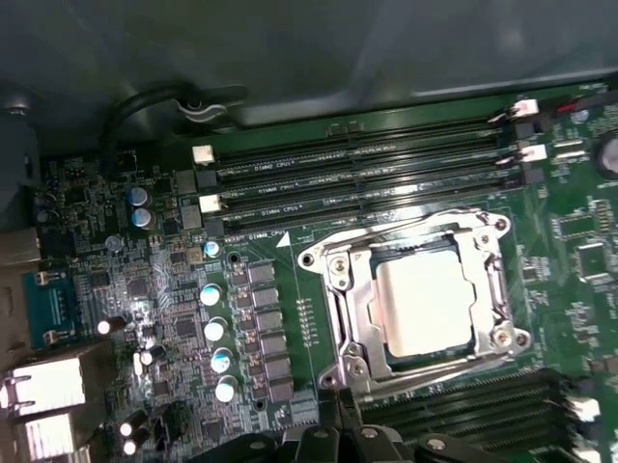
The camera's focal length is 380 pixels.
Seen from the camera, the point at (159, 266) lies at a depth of 6.6 inches.
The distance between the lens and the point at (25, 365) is 5.3 inches.
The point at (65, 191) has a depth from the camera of 6.5 inches.
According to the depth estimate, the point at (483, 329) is 6.8 inches from the camera.
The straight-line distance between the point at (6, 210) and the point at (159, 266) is 2.3 inches.
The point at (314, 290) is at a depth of 6.8 inches.
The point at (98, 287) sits 6.4 inches from the camera.
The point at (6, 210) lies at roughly 5.6 inches from the camera.
